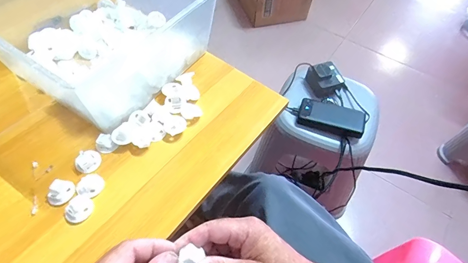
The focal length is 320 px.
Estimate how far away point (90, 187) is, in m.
0.421
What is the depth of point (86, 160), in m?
0.441
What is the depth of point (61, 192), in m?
0.408
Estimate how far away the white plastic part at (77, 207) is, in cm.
40.7
